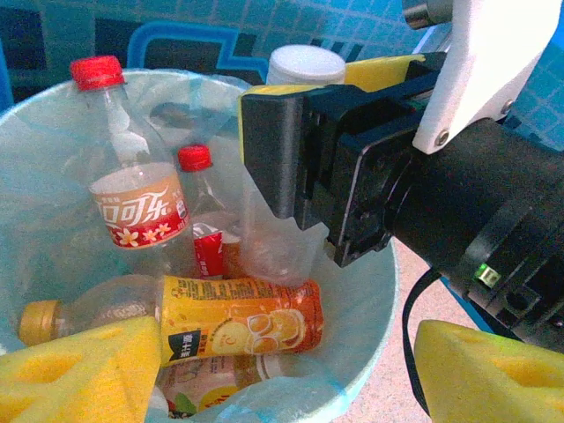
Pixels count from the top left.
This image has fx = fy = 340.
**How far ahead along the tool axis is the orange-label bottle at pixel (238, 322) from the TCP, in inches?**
4.4 inches.

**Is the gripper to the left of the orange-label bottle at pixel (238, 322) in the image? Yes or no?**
No

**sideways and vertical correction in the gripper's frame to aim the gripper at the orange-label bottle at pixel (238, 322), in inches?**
Shift 1.3 inches left and 4.2 inches down.

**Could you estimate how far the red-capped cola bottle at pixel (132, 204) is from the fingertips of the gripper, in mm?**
185 millimeters away.

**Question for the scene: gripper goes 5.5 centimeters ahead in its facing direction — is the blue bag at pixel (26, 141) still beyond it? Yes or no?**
Yes

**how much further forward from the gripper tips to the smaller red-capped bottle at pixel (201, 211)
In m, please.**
It's 0.225 meters.

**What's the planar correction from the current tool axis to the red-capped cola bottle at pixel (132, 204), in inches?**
Move 4.3 inches left and 1.2 inches down.

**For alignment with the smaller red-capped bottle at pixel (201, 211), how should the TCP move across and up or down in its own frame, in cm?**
Shift 8.3 centimeters left and 7.8 centimeters down.

